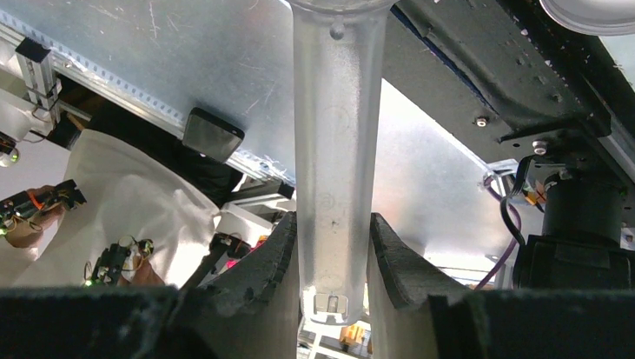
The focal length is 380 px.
The point at (115,171) appears at a camera distance of 34.1 inches.
The point at (117,211) appears at a camera distance of 34.0 inches.
The point at (587,280) appears at a camera distance of 10.9 inches.
The point at (267,40) appears at a camera distance of 13.3 inches.
The point at (9,69) appears at a camera distance of 24.3 inches.
The point at (387,214) appears at a camera distance of 25.7 inches.
